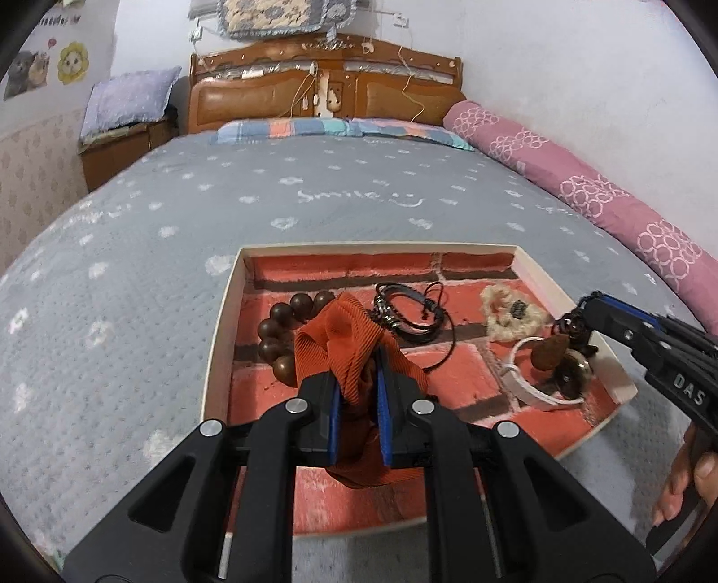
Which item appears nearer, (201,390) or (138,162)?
(201,390)

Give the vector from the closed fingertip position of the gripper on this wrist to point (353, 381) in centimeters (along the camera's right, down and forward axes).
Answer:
(-0.2, -0.3, -4.2)

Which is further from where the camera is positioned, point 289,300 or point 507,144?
point 507,144

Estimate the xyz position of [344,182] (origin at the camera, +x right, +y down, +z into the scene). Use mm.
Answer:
(-30, -214, 550)

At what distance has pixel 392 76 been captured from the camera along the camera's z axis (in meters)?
1.372

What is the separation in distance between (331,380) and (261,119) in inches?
63.87

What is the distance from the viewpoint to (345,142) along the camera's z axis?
0.990 m

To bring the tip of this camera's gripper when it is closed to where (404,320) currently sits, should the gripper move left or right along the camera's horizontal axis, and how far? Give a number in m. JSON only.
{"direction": "right", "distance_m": 0.035}

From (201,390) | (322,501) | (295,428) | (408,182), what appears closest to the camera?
(295,428)

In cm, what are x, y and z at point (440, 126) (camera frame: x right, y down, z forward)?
(51.1, -99.4, 147.3)

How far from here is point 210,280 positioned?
0.261 m

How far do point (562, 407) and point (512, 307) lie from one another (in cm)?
11.1

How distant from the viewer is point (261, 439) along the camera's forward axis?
0.059 meters

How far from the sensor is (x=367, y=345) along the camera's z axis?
0.097m

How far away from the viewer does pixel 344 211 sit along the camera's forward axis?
0.421 metres

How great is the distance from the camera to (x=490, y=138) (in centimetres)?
111.8

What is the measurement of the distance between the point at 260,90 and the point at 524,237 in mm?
1574

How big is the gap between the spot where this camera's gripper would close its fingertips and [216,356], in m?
0.094

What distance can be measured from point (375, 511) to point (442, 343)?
14.3 centimetres

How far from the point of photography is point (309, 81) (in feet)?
4.205

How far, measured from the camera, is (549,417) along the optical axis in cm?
16.1

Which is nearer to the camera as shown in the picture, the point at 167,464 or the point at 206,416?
the point at 167,464

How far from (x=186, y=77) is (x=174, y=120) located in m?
0.305

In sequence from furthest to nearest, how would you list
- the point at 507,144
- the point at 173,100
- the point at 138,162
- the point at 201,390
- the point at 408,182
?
the point at 173,100
the point at 507,144
the point at 138,162
the point at 408,182
the point at 201,390

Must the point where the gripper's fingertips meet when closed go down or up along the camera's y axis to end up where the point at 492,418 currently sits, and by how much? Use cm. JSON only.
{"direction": "down", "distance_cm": 6.0}

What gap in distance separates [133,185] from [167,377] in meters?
0.679

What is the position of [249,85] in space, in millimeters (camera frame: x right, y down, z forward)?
(-640, -1165, 1213)
